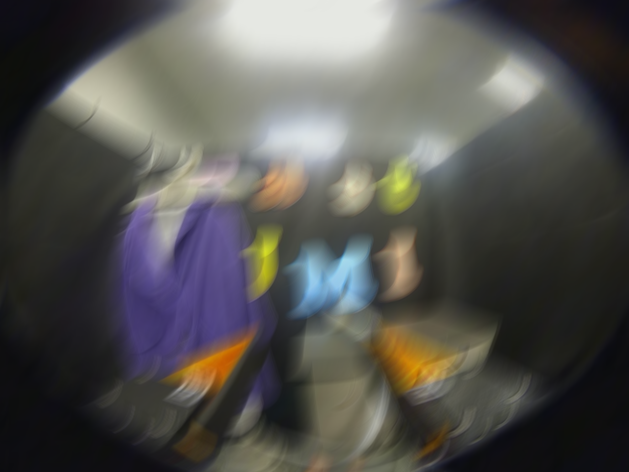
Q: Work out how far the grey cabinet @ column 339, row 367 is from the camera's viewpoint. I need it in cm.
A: 36 cm
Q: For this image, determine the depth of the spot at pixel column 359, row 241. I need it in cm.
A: 107 cm
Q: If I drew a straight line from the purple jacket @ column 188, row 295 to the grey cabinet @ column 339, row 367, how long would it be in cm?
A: 35 cm
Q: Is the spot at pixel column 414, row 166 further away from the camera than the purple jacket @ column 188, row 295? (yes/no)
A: yes
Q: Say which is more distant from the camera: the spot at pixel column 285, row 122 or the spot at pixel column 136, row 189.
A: the spot at pixel column 285, row 122
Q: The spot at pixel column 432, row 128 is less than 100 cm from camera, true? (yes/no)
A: no
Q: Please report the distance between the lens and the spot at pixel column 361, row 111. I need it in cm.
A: 242 cm
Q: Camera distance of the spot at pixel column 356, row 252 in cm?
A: 105 cm
